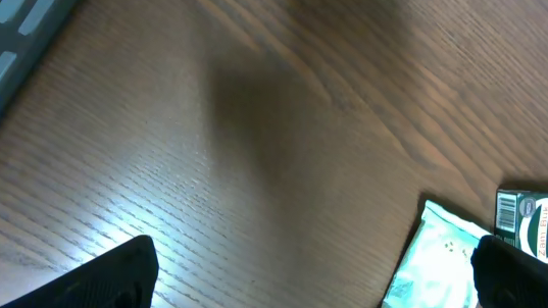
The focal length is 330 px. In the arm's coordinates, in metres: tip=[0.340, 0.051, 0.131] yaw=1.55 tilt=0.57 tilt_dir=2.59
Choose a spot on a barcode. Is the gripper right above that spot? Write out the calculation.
Barcode: at (505, 218)
Spot straight below the gripper: (247, 191)
Offset right in the picture: about 0.215 m
Offset up in the picture: about -0.029 m
Picture right, in the arm's axes = (cos(yaw), sin(yaw)) = (cos(1.55), sin(1.55)) = (0.021, 1.000)
Picture up, in the arm's axes = (-sin(yaw), cos(yaw)) = (-1.000, 0.021)
Move = offset right * picture right + offset up * picture up = 0.215 * (0.021, 1.000) + (-0.029) * (-1.000, 0.021) = (0.034, 0.214) m
Goal = tip + move = (0.340, 0.051) + (0.034, 0.214) = (0.374, 0.265) m
Length of the move = sqrt(0.034^2 + 0.214^2) = 0.217 m
Lined up (within 0.02 m)? 0.217 >= 0.02, so no
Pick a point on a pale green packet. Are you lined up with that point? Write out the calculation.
Pale green packet: at (433, 292)
Spot straight below the gripper: (247, 191)
Offset right in the picture: about 0.131 m
Offset up in the picture: about -0.074 m
Picture right, in the arm's axes = (cos(yaw), sin(yaw)) = (cos(1.55), sin(1.55)) = (0.021, 1.000)
Picture up, in the arm's axes = (-sin(yaw), cos(yaw)) = (-1.000, 0.021)
Move = offset right * picture right + offset up * picture up = 0.131 * (0.021, 1.000) + (-0.074) * (-1.000, 0.021) = (0.077, 0.129) m
Goal = tip + move = (0.340, 0.051) + (0.077, 0.129) = (0.417, 0.180) m
Length of the move = sqrt(0.077^2 + 0.129^2) = 0.150 m
Lined up (within 0.02 m)? 0.150 >= 0.02, so no
